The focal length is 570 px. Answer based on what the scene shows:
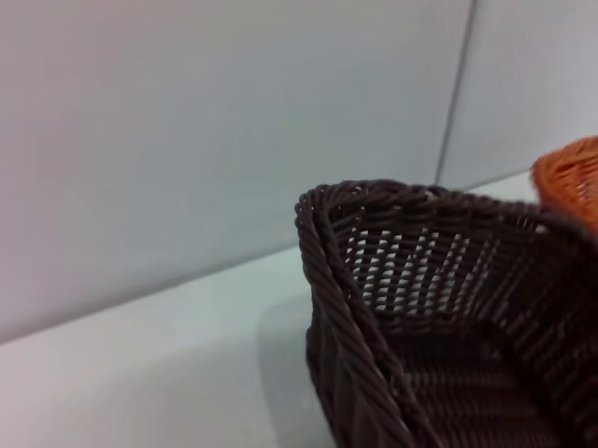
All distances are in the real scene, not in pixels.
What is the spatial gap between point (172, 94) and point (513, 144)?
14.15 inches

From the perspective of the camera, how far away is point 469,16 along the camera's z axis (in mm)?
435

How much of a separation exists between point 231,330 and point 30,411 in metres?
0.133

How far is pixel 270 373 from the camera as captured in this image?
14.69 inches

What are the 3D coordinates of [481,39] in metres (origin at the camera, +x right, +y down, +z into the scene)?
(0.150, -0.149, 0.456)

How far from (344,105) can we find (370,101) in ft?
0.079

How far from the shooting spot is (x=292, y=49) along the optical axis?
37.6cm

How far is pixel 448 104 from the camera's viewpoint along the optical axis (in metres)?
0.482

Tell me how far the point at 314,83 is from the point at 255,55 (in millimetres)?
54

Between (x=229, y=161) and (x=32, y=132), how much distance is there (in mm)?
131

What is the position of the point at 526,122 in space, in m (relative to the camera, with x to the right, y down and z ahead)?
(0.225, -0.100, 0.553)

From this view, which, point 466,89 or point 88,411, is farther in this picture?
point 466,89

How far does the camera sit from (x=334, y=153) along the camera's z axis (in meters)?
0.451

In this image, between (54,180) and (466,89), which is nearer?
(54,180)

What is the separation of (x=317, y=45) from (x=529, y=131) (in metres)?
0.281

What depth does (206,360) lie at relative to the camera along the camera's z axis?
1.243 ft

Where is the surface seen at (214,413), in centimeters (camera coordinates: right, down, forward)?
(-4.7, 11.3, 34.7)

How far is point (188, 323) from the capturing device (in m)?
0.407

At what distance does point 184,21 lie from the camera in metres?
0.326

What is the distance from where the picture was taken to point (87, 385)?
1.193ft
